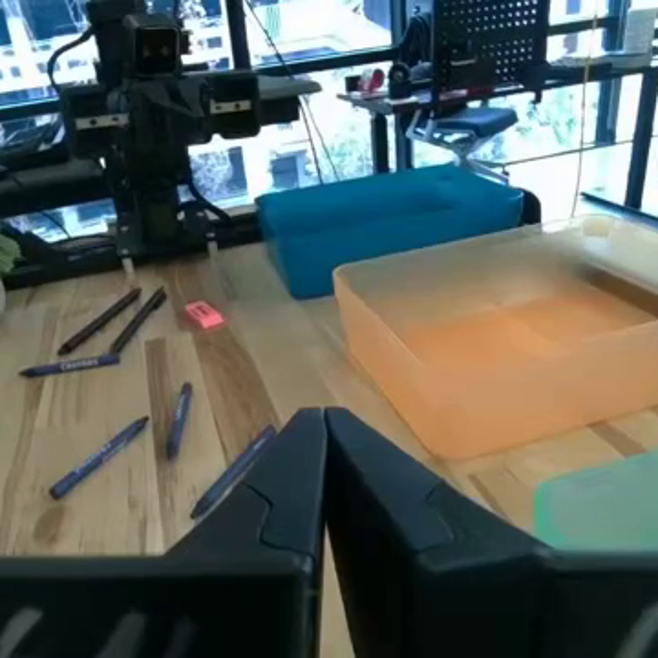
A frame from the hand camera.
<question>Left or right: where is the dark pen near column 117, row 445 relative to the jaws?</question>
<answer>left</answer>
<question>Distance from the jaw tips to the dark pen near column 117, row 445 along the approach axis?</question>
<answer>about 259 millimetres</answer>
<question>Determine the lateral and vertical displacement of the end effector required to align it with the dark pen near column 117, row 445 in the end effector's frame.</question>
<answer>119 millimetres to the left, then 162 millimetres down</answer>
